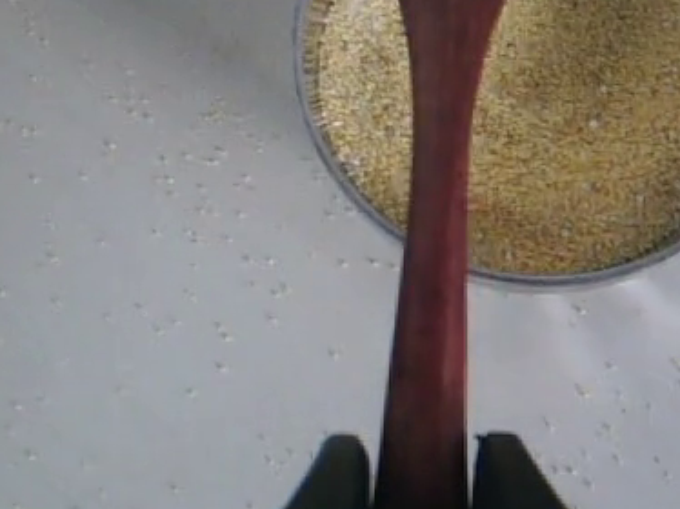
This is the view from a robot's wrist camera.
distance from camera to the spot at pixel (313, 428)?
29.1 centimeters
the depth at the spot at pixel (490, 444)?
11.1 centimeters
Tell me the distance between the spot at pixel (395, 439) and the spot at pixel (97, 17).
27.3 centimeters
